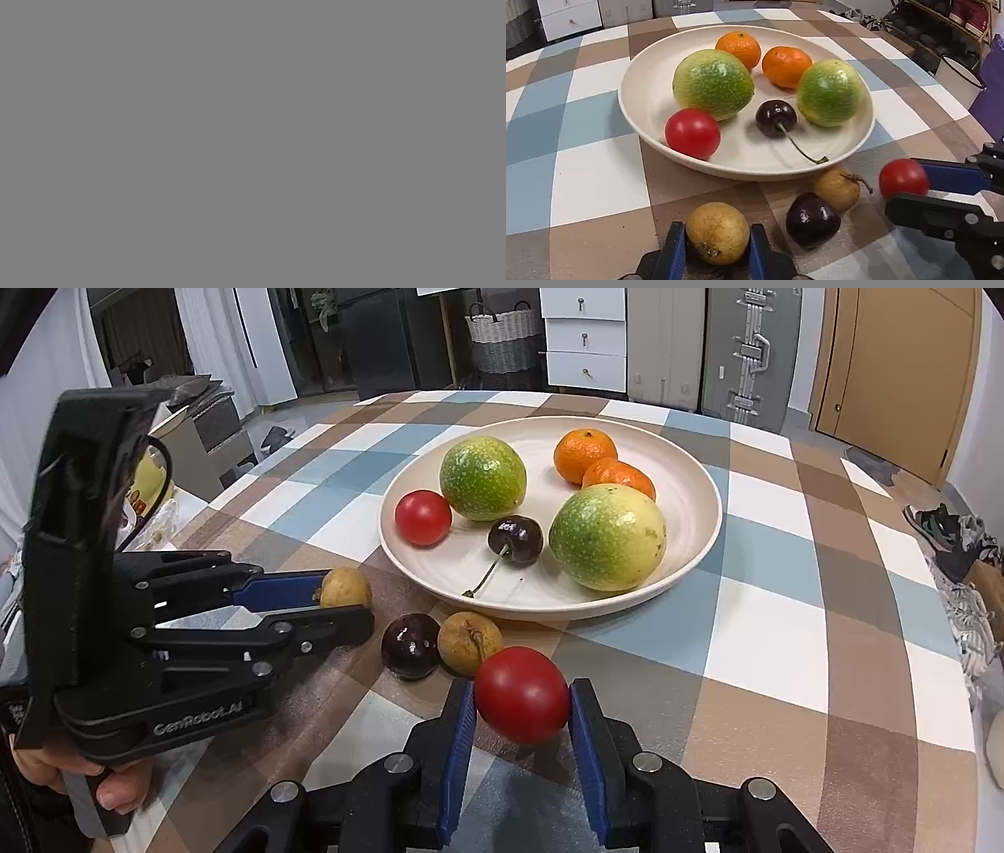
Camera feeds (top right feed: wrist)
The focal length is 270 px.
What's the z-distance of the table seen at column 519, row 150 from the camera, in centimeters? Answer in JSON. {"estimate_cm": 17.6}
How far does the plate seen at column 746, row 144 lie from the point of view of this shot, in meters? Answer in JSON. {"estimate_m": 0.176}
